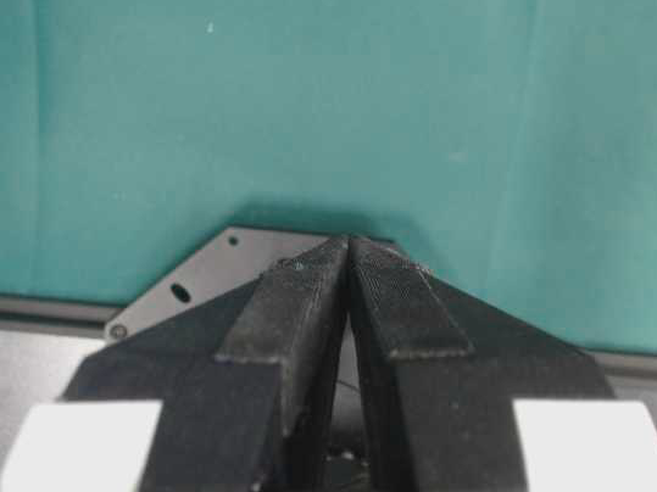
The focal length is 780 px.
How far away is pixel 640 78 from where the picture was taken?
391mm

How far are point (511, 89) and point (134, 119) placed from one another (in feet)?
0.630

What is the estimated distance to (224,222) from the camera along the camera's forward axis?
410 millimetres

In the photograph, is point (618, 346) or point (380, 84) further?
point (618, 346)

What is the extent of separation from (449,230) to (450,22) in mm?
108

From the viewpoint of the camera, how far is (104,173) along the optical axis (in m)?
0.401

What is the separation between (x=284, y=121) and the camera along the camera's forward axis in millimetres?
395

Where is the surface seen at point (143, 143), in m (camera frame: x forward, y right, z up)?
(0.397, -0.095, 0.053)

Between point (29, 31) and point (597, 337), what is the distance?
0.341 m

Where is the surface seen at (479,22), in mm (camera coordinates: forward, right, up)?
(382, 75, 111)

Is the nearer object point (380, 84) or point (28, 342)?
point (380, 84)

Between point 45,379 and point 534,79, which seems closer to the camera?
point 534,79

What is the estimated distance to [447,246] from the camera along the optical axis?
41.6 centimetres

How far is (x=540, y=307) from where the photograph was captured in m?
0.427

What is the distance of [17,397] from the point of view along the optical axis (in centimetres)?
43.7

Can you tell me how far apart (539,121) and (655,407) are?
0.181 meters

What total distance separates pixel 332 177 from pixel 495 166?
0.281 feet

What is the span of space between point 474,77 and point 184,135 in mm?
151

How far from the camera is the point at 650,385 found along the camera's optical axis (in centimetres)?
43.6

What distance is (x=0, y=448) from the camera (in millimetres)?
445

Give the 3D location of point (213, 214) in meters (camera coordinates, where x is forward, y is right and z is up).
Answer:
(0.409, -0.060, 0.016)
